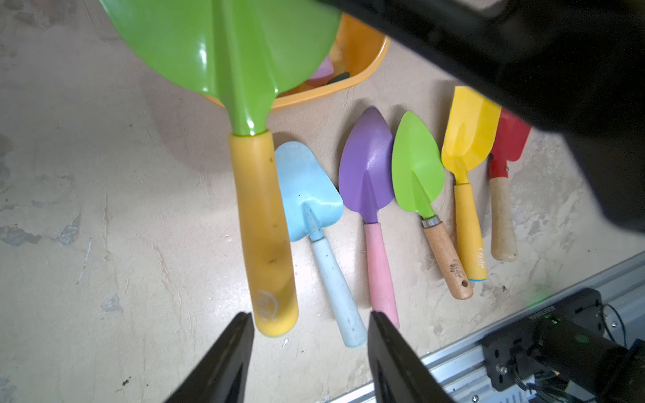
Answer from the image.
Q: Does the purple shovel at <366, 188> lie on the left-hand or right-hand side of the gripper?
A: From what I can see, right.
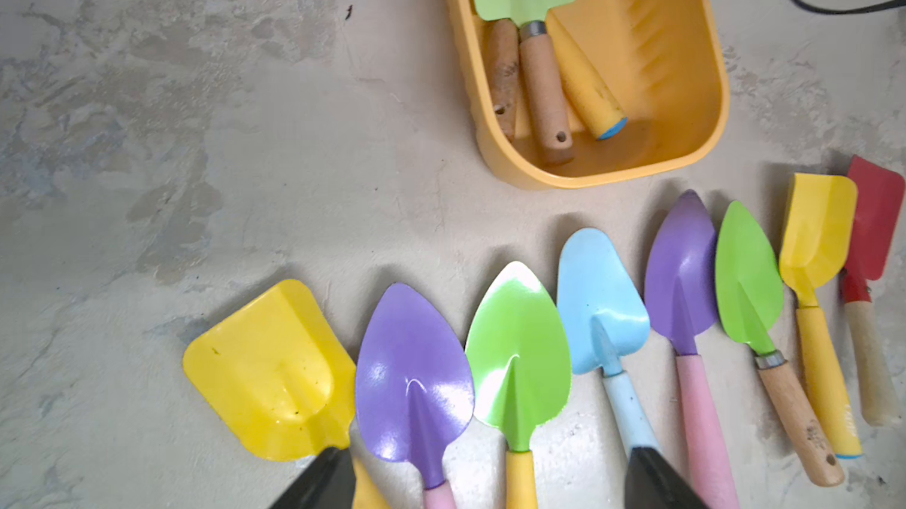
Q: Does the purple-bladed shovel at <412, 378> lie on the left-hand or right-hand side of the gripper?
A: From what I can see, left.
